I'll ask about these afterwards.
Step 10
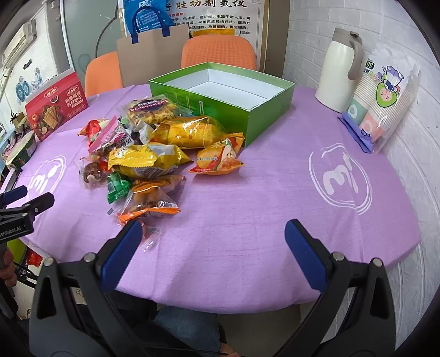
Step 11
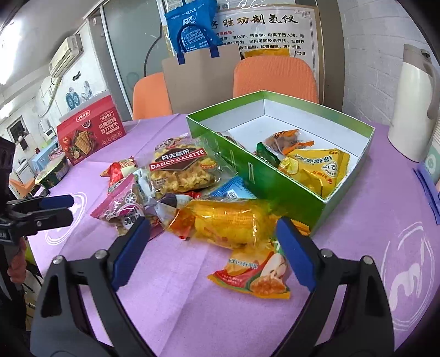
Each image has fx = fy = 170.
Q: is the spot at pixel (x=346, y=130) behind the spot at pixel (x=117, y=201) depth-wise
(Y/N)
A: Y
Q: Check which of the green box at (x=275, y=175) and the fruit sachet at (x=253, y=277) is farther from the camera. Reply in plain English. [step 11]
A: The green box lies farther out.
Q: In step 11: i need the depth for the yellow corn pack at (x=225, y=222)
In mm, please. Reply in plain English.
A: About 145 mm from the camera.
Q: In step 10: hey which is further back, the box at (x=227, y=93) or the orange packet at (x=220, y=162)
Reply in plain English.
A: The box, I'd say.
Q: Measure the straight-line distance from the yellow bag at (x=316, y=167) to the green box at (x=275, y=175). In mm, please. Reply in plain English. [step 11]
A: I get 58 mm.
